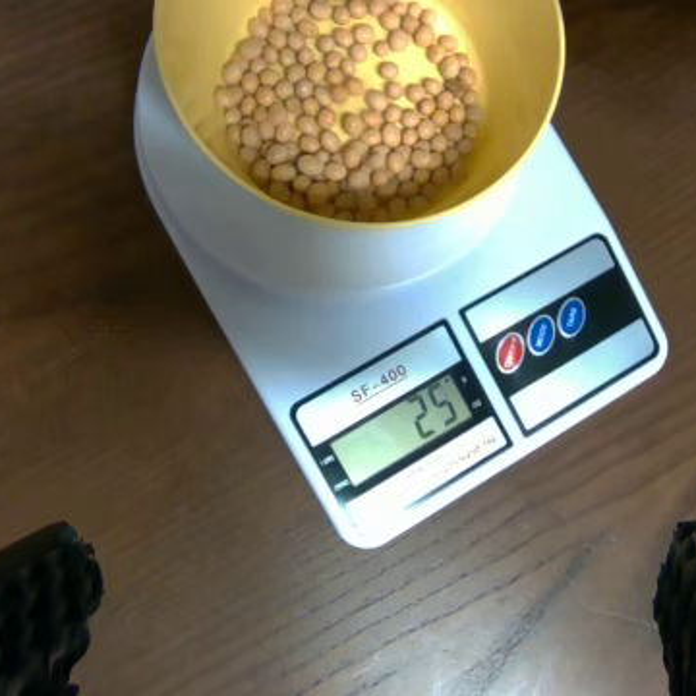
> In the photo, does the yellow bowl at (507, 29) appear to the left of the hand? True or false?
False
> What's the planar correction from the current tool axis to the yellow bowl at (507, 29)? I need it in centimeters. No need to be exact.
Go 4 cm right and 8 cm up.
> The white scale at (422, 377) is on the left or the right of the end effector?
Right, no doubt.
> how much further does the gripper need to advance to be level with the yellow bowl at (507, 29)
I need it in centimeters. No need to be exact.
Around 16 cm to go.
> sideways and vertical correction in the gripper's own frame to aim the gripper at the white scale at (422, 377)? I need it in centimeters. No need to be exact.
It's 1 cm right and 4 cm down.
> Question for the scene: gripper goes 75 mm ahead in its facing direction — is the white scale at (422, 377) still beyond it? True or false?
True
